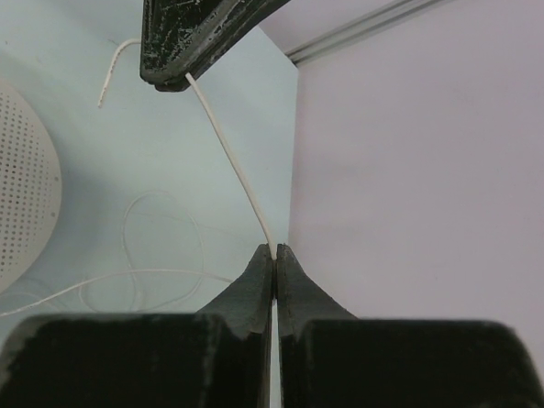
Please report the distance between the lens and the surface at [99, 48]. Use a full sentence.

The surface at [99, 48] appears at a camera distance of 426 millimeters.

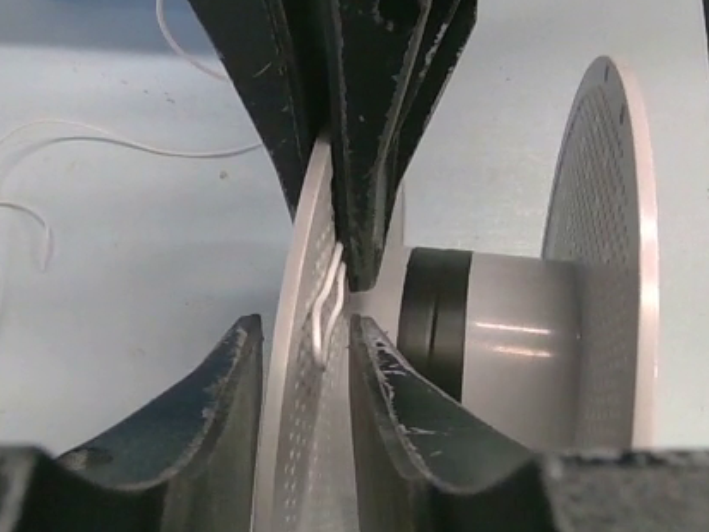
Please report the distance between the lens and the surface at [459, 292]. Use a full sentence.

The surface at [459, 292] appears at a camera distance of 189 millimeters.

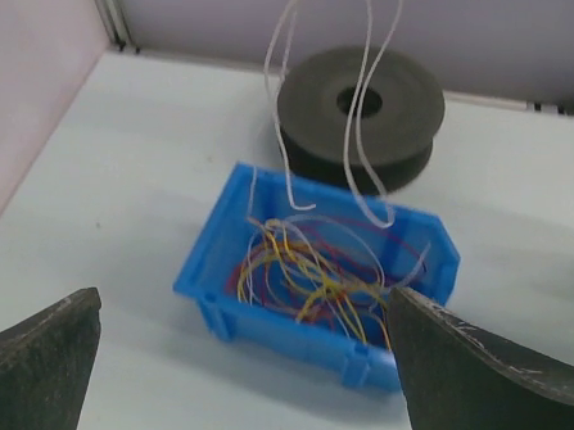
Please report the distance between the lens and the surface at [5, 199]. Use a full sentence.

The surface at [5, 199] appears at a camera distance of 635 millimeters.

